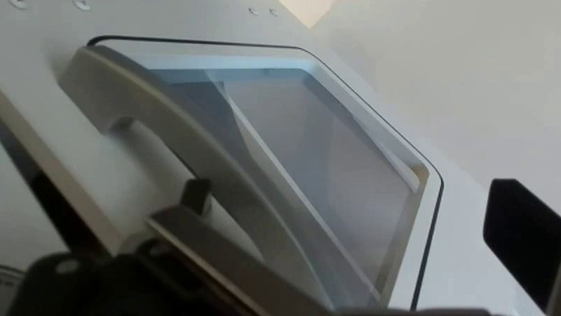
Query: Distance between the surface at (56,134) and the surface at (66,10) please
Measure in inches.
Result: Straight line: 3.2 inches.
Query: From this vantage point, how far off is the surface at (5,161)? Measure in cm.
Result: Depth: 15.1 centimeters.
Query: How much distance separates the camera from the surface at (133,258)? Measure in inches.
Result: Roughly 4.3 inches from the viewpoint.
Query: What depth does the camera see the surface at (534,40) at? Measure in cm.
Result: 40.0 centimeters or so.
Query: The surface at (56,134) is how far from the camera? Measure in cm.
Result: Roughly 16.4 centimeters from the viewpoint.
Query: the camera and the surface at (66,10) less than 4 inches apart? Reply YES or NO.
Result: NO.
